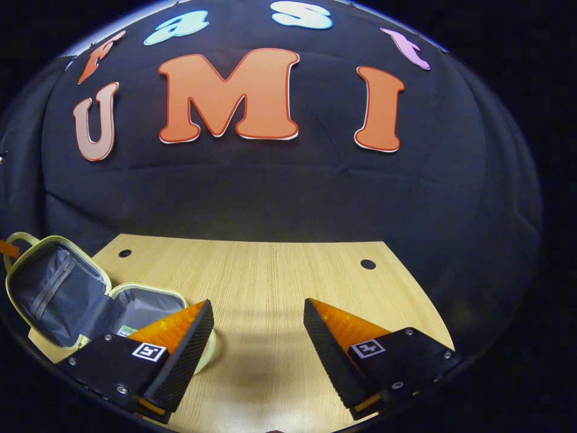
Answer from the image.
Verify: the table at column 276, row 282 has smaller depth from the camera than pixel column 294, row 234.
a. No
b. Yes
b.

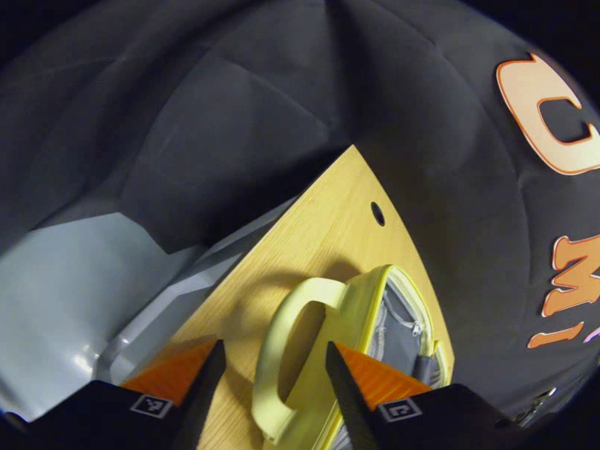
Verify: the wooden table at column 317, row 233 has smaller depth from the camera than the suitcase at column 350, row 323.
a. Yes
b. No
b.

